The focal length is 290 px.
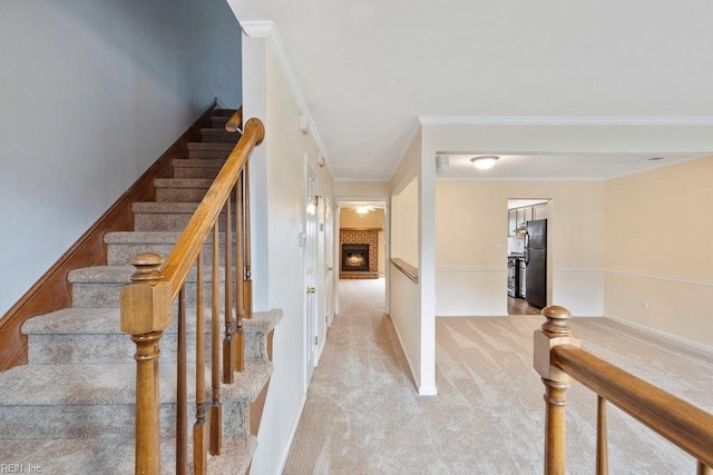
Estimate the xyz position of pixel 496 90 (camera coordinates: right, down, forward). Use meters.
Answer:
(0.94, -0.99, 1.98)

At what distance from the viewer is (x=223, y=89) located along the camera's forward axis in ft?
11.5

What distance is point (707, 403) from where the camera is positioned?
230cm

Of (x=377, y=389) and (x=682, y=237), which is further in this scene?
(x=682, y=237)

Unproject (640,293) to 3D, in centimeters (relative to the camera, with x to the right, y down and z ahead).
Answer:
(398, 78, 414)

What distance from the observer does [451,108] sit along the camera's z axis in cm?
227

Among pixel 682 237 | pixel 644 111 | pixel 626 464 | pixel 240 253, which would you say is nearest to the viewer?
pixel 240 253

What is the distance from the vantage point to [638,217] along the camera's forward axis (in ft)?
13.7

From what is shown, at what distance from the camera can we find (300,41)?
1.50m

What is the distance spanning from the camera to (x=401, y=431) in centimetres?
202

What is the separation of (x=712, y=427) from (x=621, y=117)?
281 centimetres

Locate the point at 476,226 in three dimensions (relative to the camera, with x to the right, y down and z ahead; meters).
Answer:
(2.02, -0.19, 4.98)

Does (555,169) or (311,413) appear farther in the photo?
(555,169)

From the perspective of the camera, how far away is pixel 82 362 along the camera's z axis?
4.18 ft

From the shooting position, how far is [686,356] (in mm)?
3172

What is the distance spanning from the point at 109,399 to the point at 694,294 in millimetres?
5383

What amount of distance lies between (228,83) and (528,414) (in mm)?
4584

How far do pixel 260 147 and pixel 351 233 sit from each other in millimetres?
8862

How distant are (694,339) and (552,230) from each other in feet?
6.81

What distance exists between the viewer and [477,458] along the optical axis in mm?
1770

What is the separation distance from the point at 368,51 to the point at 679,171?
4.44 metres

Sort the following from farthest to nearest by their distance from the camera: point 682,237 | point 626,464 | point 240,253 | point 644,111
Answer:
point 682,237 → point 644,111 → point 626,464 → point 240,253

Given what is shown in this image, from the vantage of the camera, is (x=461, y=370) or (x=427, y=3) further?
(x=461, y=370)
